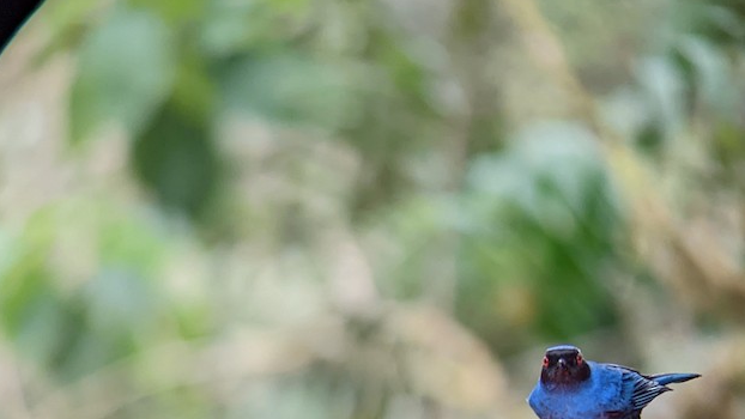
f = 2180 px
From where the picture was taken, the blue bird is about 1.51 meters away.
